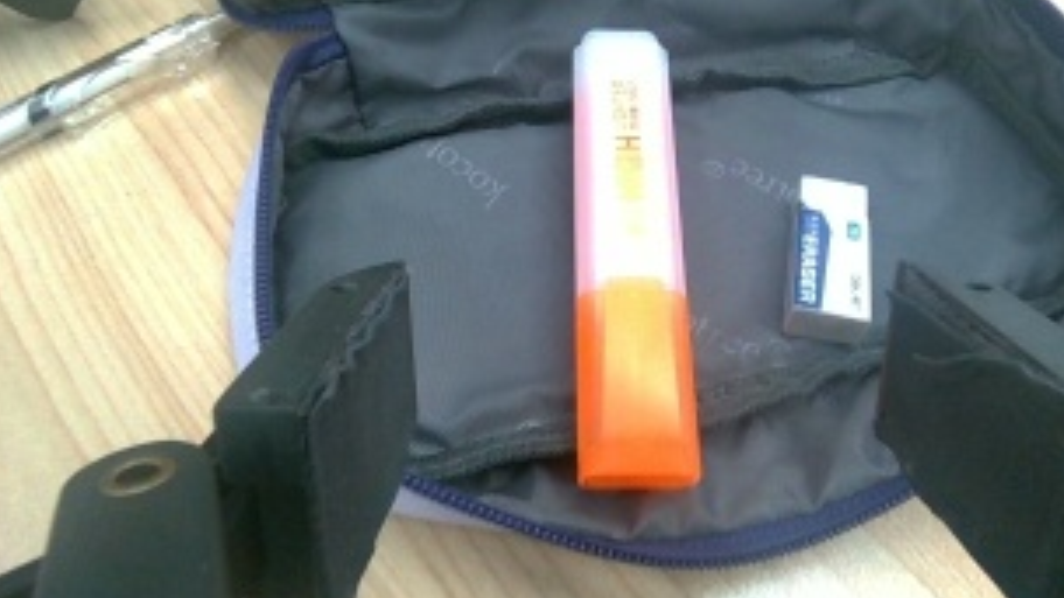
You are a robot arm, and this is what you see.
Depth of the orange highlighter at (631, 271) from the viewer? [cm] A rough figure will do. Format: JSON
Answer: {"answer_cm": 17}
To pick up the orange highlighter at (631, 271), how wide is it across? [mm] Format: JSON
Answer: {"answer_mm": 23}
